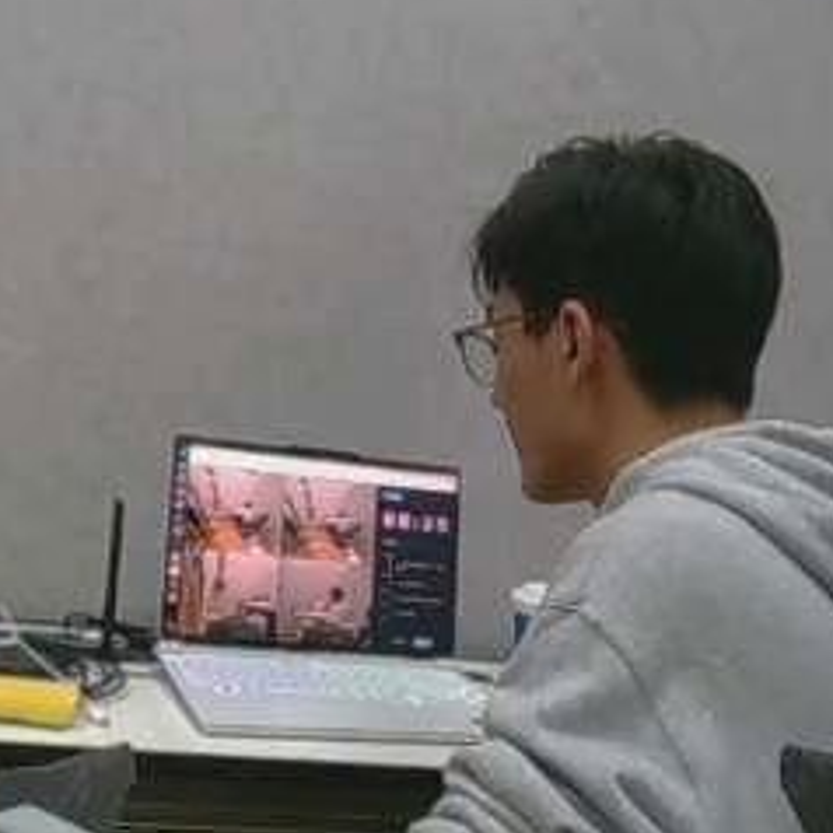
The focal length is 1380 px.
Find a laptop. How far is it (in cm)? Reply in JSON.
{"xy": [306, 561], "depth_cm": 154.0}
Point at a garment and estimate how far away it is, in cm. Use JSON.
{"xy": [764, 596], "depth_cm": 74.1}
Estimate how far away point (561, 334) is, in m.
0.913
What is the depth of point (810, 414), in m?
1.908
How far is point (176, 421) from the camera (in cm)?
168.7
